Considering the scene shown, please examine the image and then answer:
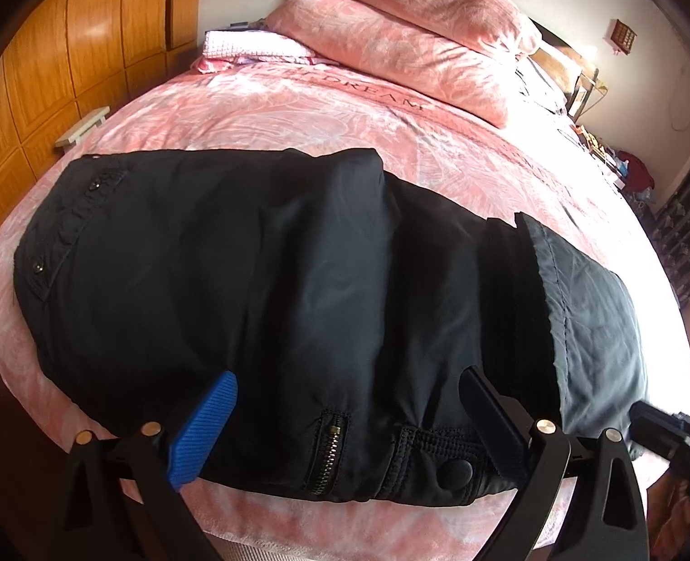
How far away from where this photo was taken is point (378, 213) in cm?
19.5

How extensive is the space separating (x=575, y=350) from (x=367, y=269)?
0.16 meters

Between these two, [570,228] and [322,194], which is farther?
[570,228]

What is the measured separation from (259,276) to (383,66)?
59.4 centimetres

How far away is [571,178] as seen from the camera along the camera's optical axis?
0.49m

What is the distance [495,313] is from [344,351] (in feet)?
0.34

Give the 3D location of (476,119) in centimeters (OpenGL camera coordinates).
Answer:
(29.0, 36.0, -49.2)

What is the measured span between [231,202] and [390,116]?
343mm

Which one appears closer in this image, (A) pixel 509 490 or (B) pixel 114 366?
(B) pixel 114 366

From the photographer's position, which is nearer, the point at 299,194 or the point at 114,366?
the point at 114,366

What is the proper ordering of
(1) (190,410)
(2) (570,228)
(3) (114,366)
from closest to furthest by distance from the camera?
(1) (190,410) → (3) (114,366) → (2) (570,228)

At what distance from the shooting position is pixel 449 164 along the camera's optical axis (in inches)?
12.88

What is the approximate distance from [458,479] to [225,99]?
518 millimetres

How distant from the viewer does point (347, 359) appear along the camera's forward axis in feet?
0.43

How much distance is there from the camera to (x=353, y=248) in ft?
0.52

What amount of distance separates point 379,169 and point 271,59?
552mm

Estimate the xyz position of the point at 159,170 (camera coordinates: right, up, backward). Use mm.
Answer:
(-137, 82, -160)

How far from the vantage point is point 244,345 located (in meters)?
0.12

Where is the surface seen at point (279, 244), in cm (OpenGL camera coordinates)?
(-3.4, 1.9, -14.4)

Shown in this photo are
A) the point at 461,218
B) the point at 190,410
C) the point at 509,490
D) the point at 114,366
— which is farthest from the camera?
the point at 461,218

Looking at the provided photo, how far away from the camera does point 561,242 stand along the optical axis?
0.611 feet

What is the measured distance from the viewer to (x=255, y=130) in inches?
11.19

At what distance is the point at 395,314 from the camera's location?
15.5 centimetres
